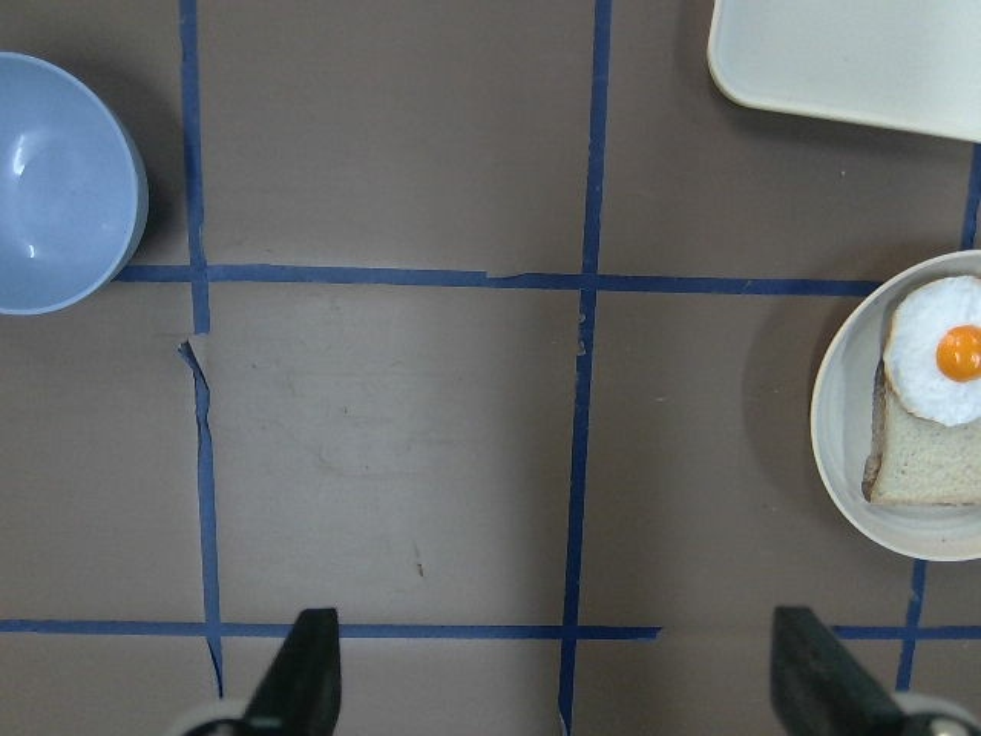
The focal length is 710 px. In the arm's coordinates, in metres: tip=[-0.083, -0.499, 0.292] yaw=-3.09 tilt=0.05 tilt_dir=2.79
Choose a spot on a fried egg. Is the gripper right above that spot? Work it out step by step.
Fried egg: pixel (931, 356)
Spot straight below the gripper: (497, 399)
Error right in the image: about 0.264 m
Error up in the image: about 0.024 m
Image right, in the arm's axes = (cos(yaw), sin(yaw)) = (cos(-3.09), sin(-3.09)) = (-0.999, -0.052)
Image up, in the arm's axes = (-sin(yaw), cos(yaw)) = (0.052, -0.999)
Move = error right * image right + error up * image up = 0.264 * (-0.999, -0.052) + 0.024 * (0.052, -0.999) = (-0.262, -0.038) m
Goal = tip + move = (-0.083, -0.499) + (-0.262, -0.038) = (-0.345, -0.537) m
Length of the move = sqrt((-0.262)^2 + (-0.038)^2) = 0.265 m
Lined up (within 0.02 m)? 0.265 >= 0.02, so no
